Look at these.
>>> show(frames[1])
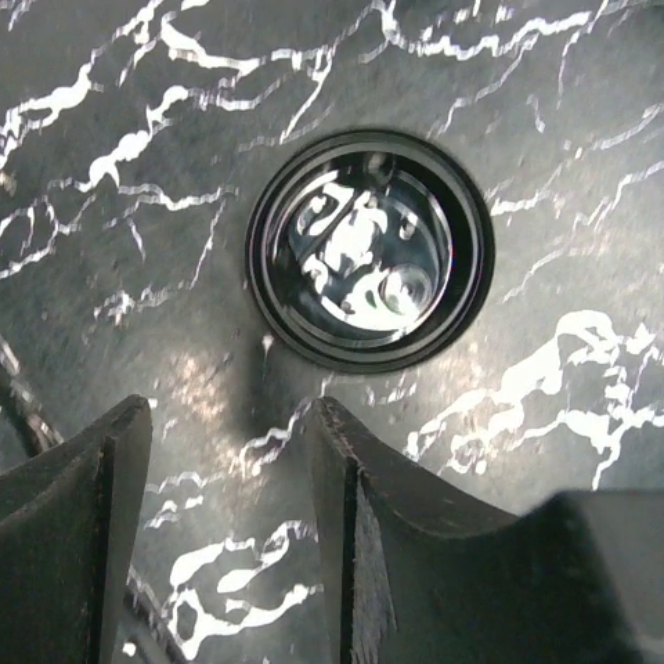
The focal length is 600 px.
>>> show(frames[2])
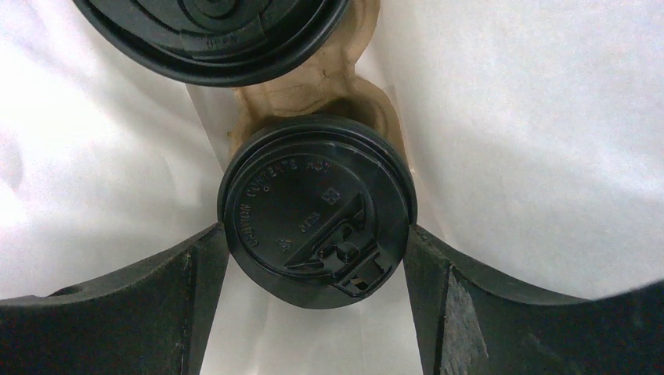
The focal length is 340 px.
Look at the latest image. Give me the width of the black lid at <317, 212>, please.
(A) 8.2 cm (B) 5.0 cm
(A)
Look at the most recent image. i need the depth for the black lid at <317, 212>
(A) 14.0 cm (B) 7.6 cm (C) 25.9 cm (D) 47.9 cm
(A)
